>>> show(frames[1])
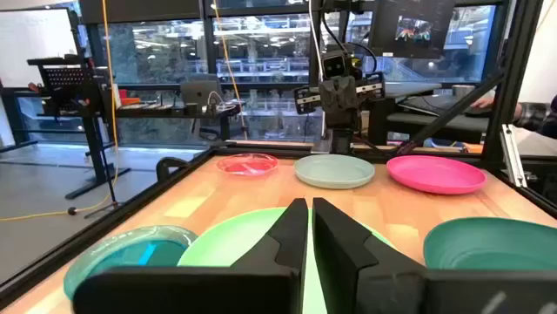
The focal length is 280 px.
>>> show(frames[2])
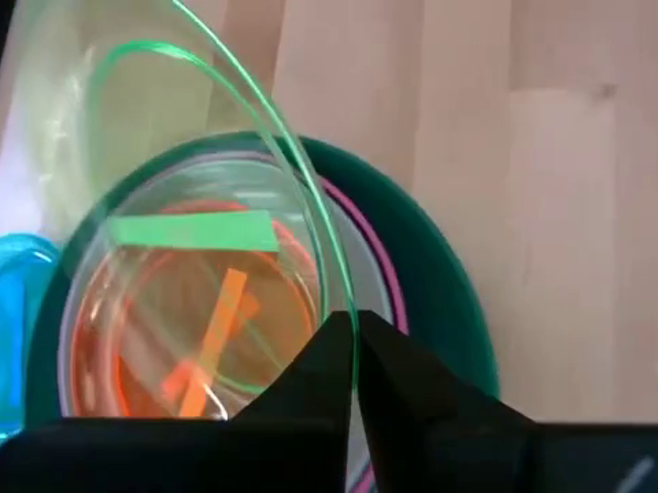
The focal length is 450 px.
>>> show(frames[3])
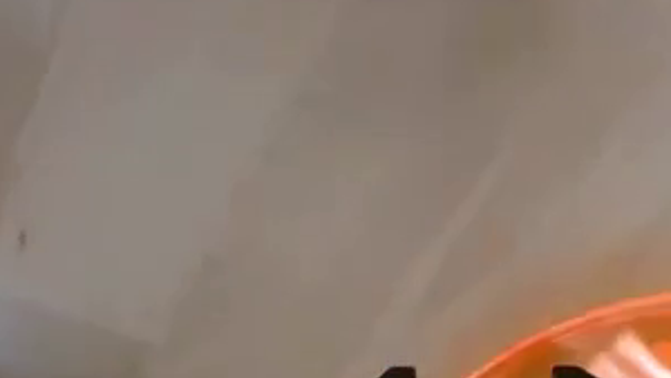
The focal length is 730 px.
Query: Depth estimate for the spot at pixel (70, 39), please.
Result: approximately 15.4cm
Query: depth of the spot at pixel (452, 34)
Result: approximately 15.8cm
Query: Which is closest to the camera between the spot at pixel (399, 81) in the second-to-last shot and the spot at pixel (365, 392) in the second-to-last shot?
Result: the spot at pixel (365, 392) in the second-to-last shot
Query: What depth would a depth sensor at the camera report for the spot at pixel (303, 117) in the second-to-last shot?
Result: approximately 28.1cm
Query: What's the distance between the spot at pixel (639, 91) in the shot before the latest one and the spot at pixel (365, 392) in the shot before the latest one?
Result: approximately 22.4cm
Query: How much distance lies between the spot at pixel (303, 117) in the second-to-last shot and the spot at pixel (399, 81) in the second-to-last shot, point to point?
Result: approximately 6.2cm
